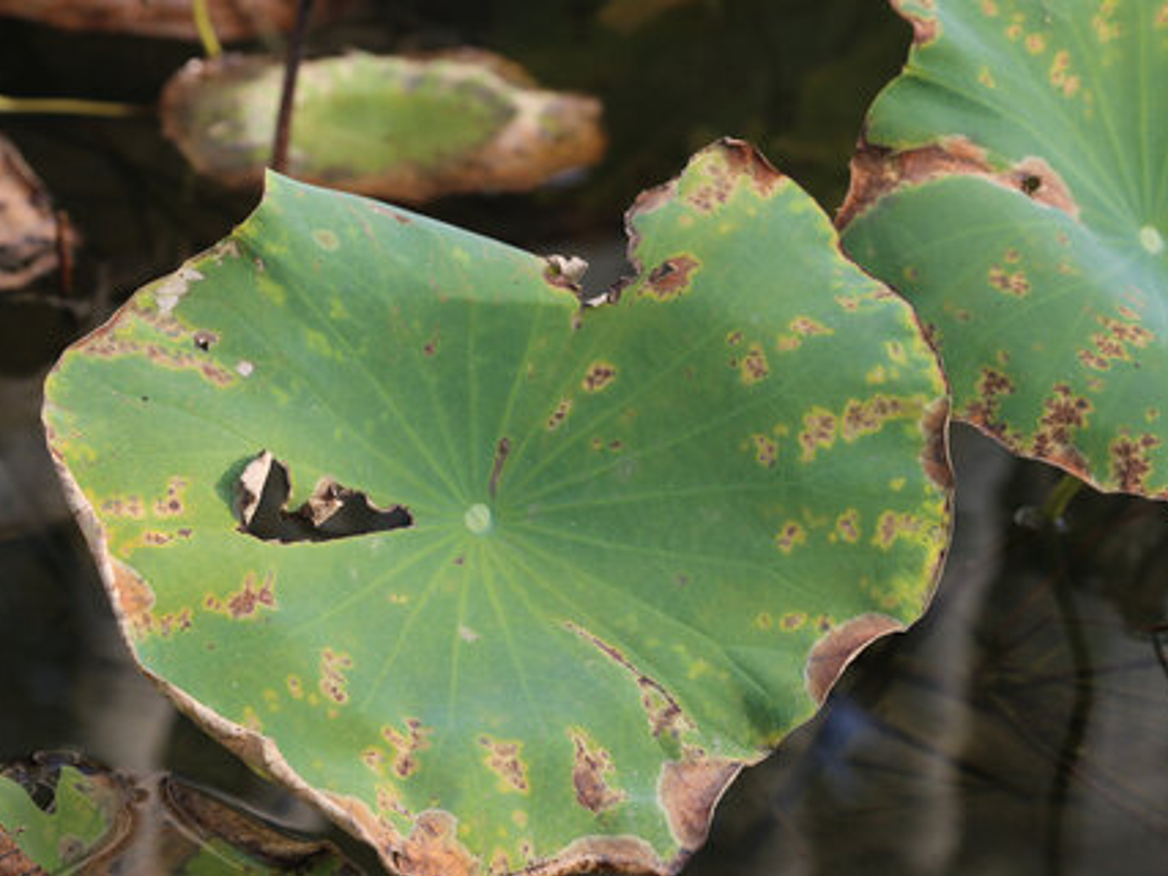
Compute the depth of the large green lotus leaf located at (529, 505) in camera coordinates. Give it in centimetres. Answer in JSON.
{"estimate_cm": 100.7}
